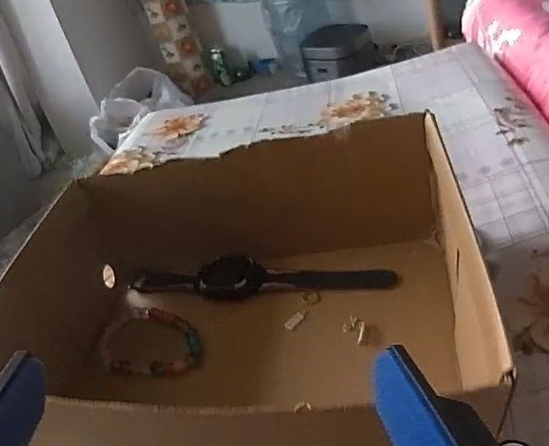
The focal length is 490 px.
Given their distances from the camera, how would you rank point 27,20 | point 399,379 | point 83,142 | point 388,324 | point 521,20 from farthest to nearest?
point 83,142, point 27,20, point 521,20, point 388,324, point 399,379

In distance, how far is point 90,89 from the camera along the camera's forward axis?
1.800 metres

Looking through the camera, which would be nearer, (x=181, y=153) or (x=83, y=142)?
(x=181, y=153)

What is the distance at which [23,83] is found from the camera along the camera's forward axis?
174.8 cm

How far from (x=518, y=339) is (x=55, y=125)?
80.06 inches

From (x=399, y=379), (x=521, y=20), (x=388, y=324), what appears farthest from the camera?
(x=521, y=20)

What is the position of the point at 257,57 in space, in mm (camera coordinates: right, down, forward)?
(-69, -773, 2182)

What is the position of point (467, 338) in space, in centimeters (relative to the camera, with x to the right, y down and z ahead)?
(10.7, 6.2, 24.6)

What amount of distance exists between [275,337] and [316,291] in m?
0.050

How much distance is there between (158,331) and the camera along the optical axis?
0.380 metres

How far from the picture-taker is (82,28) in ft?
5.728

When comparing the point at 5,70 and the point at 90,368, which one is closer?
the point at 90,368

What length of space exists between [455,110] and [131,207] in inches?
15.02

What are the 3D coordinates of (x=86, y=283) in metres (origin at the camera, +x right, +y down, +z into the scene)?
(-0.156, 0.051, 0.383)

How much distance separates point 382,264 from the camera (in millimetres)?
377

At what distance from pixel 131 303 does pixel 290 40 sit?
5.711 feet

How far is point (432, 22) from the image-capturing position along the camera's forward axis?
96.2 centimetres

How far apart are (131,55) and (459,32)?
1585 millimetres

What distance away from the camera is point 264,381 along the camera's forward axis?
0.319 m

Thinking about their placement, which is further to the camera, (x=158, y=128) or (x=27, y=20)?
(x=27, y=20)

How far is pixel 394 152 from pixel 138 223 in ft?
0.726

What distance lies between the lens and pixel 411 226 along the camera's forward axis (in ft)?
1.246

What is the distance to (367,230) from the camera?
38.8 centimetres
